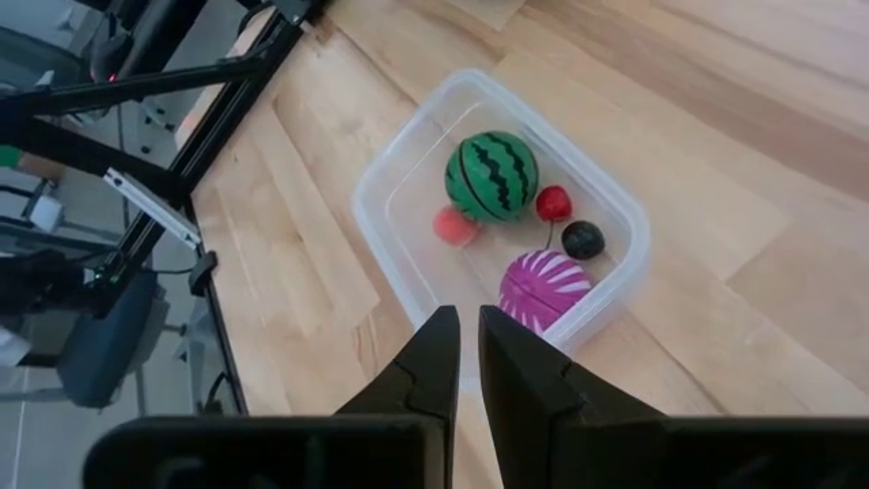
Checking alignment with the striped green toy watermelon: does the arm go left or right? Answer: Right, judging by the image.
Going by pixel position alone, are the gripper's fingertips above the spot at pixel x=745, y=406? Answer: Yes.
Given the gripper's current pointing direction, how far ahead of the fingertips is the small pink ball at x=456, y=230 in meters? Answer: Roughly 0.207 m.
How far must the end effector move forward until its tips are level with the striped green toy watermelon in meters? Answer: That'd be 0.174 m.
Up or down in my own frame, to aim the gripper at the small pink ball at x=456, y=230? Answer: It's down in the gripper's frame.
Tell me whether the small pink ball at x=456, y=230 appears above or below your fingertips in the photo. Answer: In the photo, the small pink ball at x=456, y=230 is above the fingertips.
